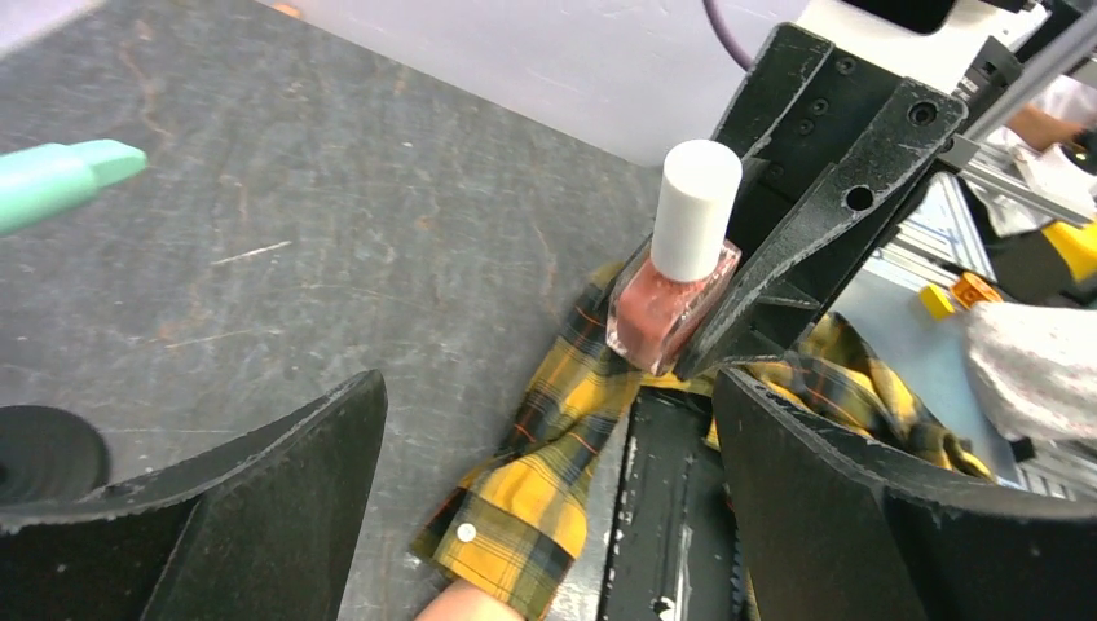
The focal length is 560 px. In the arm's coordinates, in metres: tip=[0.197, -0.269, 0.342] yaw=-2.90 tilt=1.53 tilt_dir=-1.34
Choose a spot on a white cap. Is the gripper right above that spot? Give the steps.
White cap: pixel (703, 167)
Spot straight below the gripper: (426, 602)
Offset right in the picture ≈ 0.014 m
Offset up in the picture ≈ 0.015 m
Picture right, in the arm's axes = (cos(yaw), sin(yaw)) = (cos(-2.90), sin(-2.90)) = (-0.971, -0.239)
Picture up, in the arm's axes = (-sin(yaw), cos(yaw)) = (0.239, -0.971)
Move = offset right · picture right + offset up · picture up = 0.014 · (-0.971, -0.239) + 0.015 · (0.239, -0.971) = (-0.010, -0.018) m
Goal = tip + move = (0.197, -0.269) + (-0.010, -0.018) = (0.187, -0.287) m
Length of the move = √((-0.010)² + (-0.018)²) = 0.021 m
Lined up (within 0.02 m)? 0.021 ≥ 0.02, so no
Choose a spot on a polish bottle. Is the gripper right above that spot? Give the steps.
Polish bottle: pixel (672, 281)
Spot straight below the gripper: (426, 602)
Offset right in the picture ≈ 0.022 m
Offset up in the picture ≈ 0.013 m
Picture right, in the arm's axes = (cos(yaw), sin(yaw)) = (cos(-2.90), sin(-2.90)) = (-0.971, -0.239)
Picture up, in the arm's axes = (-sin(yaw), cos(yaw)) = (0.239, -0.971)
Move = offset right · picture right + offset up · picture up = 0.022 · (-0.971, -0.239) + 0.013 · (0.239, -0.971) = (-0.018, -0.018) m
Goal = tip + move = (0.197, -0.269) + (-0.018, -0.018) = (0.179, -0.287) m
Length of the move = √((-0.018)² + (-0.018)²) = 0.025 m
Lined up (within 0.02 m)? 0.025 ≥ 0.02, so no
